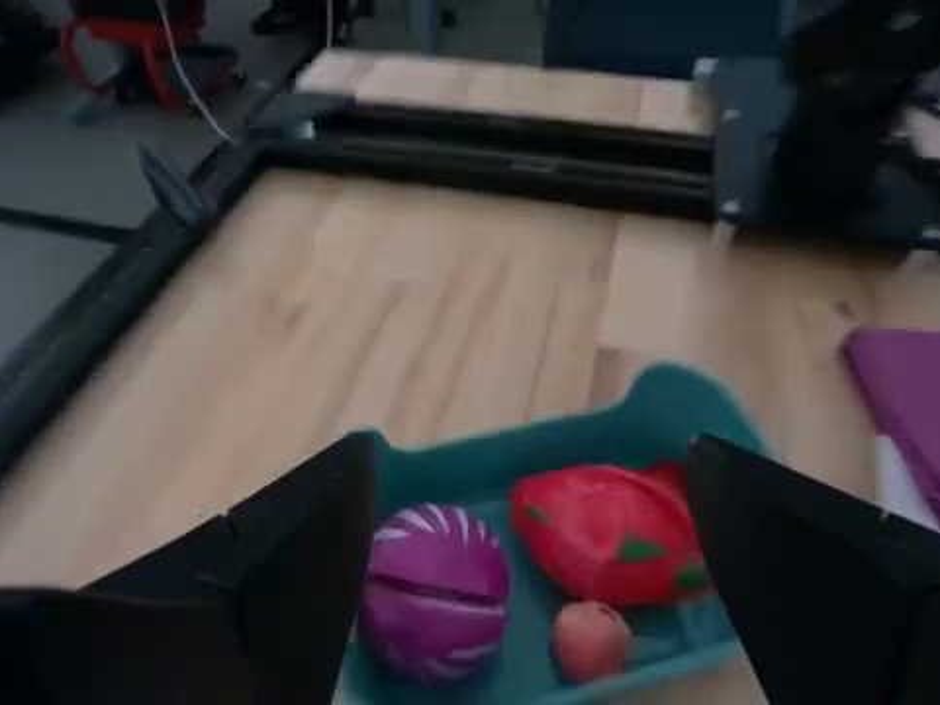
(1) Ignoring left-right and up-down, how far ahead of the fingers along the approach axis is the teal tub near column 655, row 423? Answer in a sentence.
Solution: Measured along the approach axis, the fingertips are short of the teal tub near column 655, row 423 by 5.0 in.
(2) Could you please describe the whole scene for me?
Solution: A teal tray holding a round purple and white item, a red item with green patches and a small pinkish item sits between the dark jaws of a gripper. It rests on a light wooden tabletop with black rails along the left and far sides. Something purple lies at the right edge, and a grey floor with a red and black object is visible in the background.
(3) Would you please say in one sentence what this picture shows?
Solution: The picture shows a robot gripper's view of a teal tray with a few colourful toy-like items in it on a wooden table.
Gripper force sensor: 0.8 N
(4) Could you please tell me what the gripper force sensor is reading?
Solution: It reads 0.8 N.
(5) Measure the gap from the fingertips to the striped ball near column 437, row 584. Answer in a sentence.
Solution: From the end effector fingertips to the striped ball near column 437, row 584 it is 4.2 in.
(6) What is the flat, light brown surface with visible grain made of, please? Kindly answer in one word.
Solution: Wood
